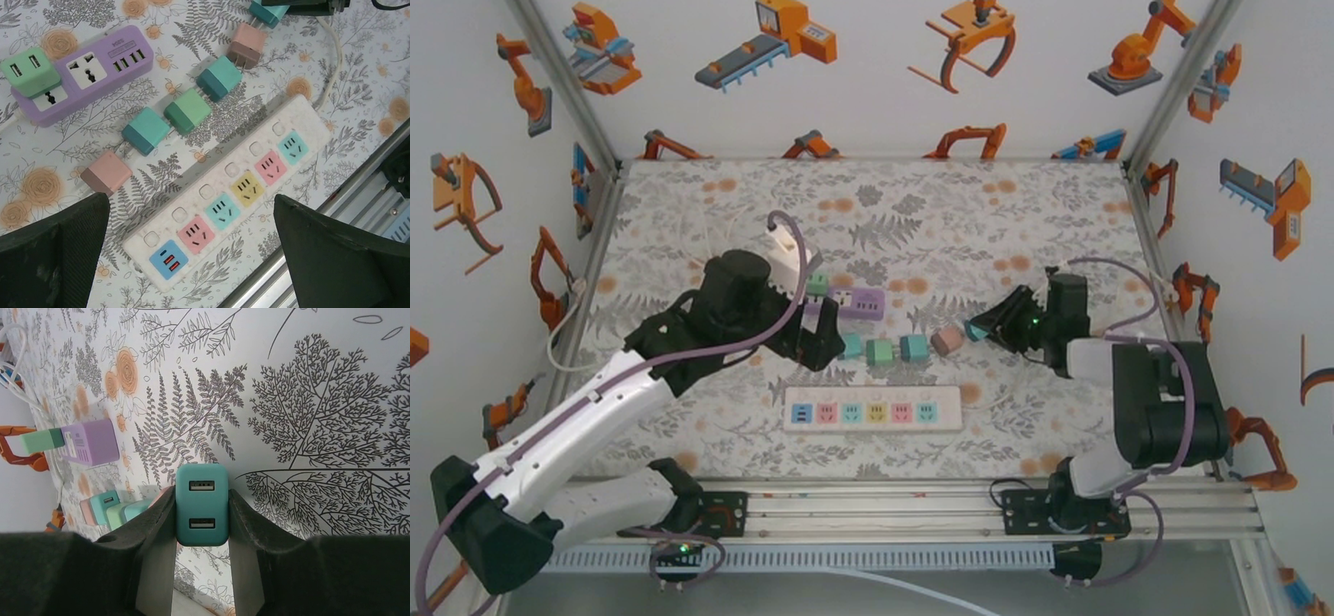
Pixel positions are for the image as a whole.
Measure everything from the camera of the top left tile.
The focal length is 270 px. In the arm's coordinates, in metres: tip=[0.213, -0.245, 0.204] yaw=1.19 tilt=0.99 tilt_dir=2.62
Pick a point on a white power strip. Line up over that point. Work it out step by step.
White power strip: at (304, 117)
Going straight down, the gripper lands at: (158, 196)
Gap right in the picture ≈ 0.187 m
Gap up in the picture ≈ 0.105 m
Picture right, in the arm's axes = (cos(yaw), sin(yaw)) = (cos(1.19), sin(1.19)) = (0.372, 0.928)
Picture up, in the arm's axes = (-sin(yaw), cos(yaw)) = (-0.928, 0.372)
Move = gap right × picture right + gap up × picture up = 0.187 × (0.372, 0.928) + 0.105 × (-0.928, 0.372) = (-0.028, 0.213) m
New position = tip + move = (0.213, -0.245) + (-0.028, 0.213) = (0.185, -0.032) m
Length of the move = √((-0.028)² + 0.213²) = 0.215 m
Lined up before moving (within 0.02 m)? 0.215 ≥ 0.02, so no
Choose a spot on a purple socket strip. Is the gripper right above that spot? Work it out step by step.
Purple socket strip: at (112, 43)
Going straight down, the gripper lands at: (158, 196)
Gap right in the picture ≈ -0.060 m
Gap up in the picture ≈ 0.176 m
Picture right, in the arm's axes = (cos(yaw), sin(yaw)) = (cos(1.19), sin(1.19)) = (0.372, 0.928)
Picture up, in the arm's axes = (-sin(yaw), cos(yaw)) = (-0.928, 0.372)
Move = gap right × picture right + gap up × picture up = -0.060 × (0.372, 0.928) + 0.176 × (-0.928, 0.372) = (-0.186, 0.010) m
New position = tip + move = (0.213, -0.245) + (-0.186, 0.010) = (0.027, -0.235) m
Length of the move = √((-0.186)² + 0.010²) = 0.186 m
Lined up (within 0.02 m)? 0.186 ≥ 0.02, so no
